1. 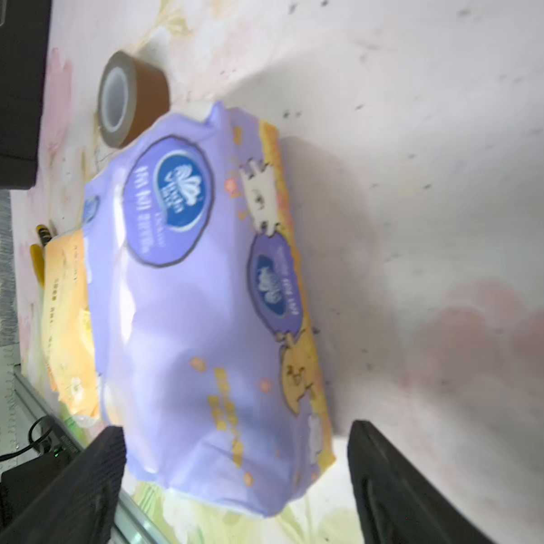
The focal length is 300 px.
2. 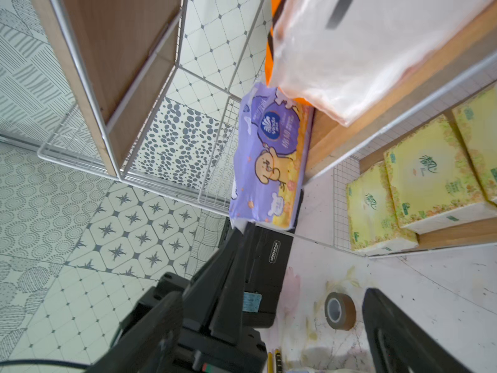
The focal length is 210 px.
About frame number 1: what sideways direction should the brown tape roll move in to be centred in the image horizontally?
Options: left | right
right

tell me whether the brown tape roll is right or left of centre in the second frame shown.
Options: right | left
right

